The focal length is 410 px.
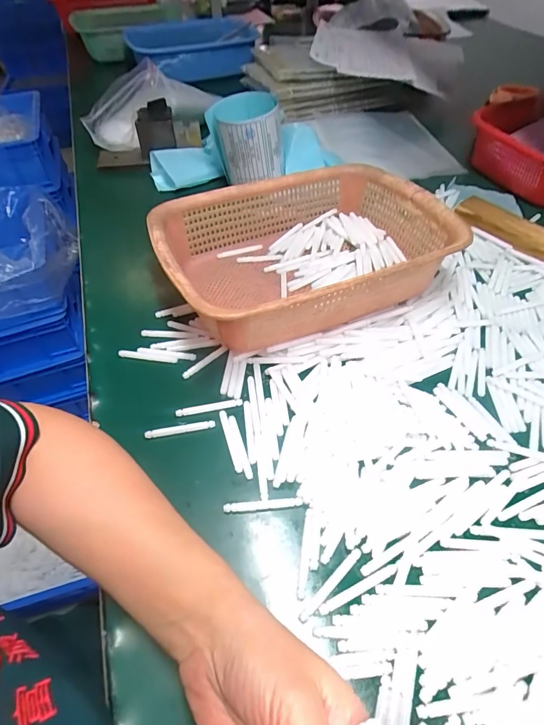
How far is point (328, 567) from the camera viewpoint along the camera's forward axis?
27.9cm

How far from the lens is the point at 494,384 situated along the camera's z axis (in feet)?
1.209

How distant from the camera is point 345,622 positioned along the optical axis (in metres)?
0.257

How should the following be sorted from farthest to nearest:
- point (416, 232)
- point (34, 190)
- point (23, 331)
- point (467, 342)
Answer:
1. point (34, 190)
2. point (23, 331)
3. point (416, 232)
4. point (467, 342)

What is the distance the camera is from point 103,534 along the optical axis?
247 millimetres

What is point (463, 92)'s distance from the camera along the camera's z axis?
719 mm

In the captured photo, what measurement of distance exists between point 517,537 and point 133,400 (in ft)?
1.045

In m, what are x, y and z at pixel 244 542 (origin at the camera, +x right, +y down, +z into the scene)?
(-0.019, 0.128, 0.290)

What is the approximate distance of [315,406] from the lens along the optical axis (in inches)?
13.91

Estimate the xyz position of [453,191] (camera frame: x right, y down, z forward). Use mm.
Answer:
(255, -239, 573)

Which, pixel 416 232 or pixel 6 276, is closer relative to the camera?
pixel 416 232

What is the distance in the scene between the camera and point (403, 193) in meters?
0.459

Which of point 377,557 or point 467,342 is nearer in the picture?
point 377,557

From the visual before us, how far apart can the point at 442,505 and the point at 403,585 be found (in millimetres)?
65

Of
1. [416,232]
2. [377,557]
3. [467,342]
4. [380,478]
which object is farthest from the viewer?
[416,232]

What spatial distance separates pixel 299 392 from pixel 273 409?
0.095ft

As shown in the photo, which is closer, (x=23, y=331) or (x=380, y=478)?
(x=380, y=478)

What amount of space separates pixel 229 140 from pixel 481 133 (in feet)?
1.174

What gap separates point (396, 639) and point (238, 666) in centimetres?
11.5

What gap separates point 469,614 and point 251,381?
23.4 centimetres

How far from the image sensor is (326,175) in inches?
19.50

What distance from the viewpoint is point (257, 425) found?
1.134 feet

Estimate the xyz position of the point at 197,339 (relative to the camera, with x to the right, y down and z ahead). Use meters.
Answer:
(-0.074, -0.023, 0.409)
